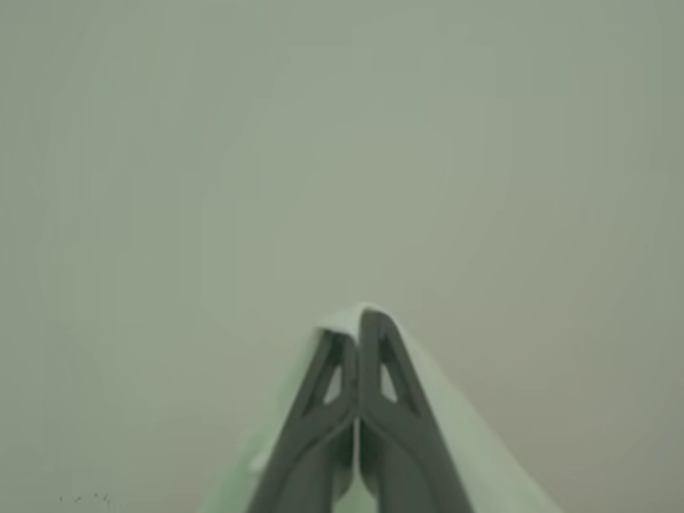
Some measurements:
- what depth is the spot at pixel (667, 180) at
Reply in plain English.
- Around 42.9 cm.
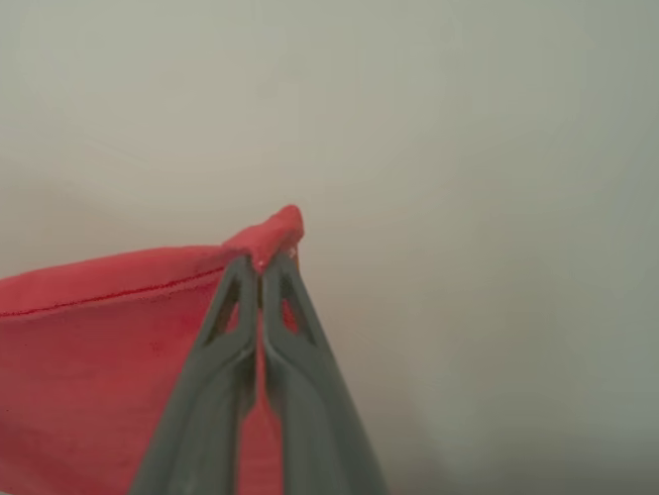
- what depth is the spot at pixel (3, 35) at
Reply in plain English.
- Around 27.6 cm.
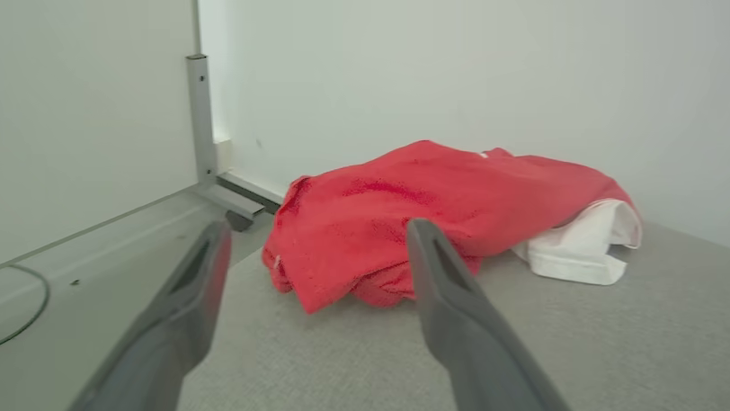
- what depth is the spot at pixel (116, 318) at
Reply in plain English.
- Around 78.7 cm.
